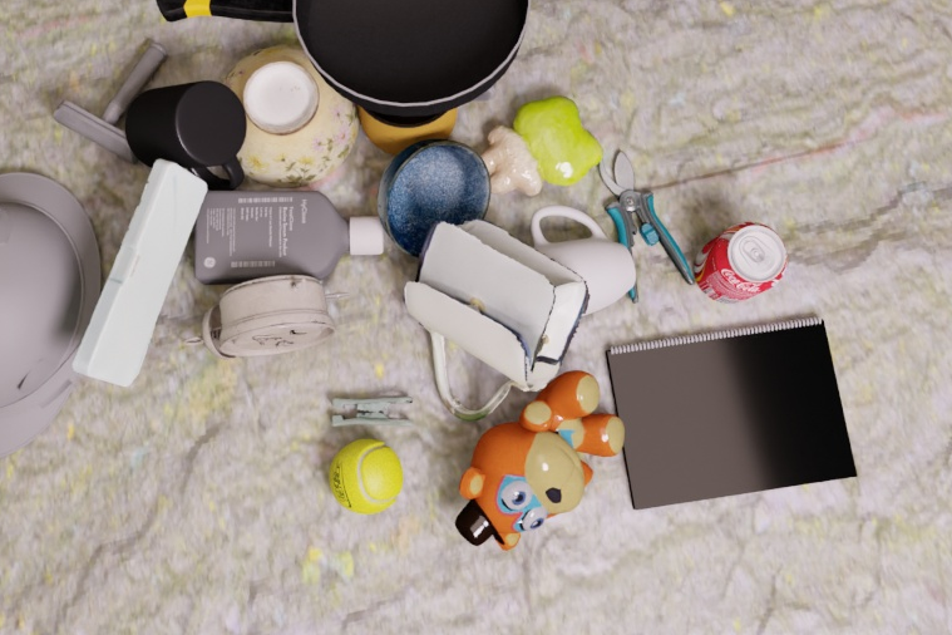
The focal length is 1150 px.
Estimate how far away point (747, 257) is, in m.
1.019
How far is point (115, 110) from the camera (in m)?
1.095
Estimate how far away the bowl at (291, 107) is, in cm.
110.2
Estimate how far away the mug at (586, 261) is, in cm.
106.8
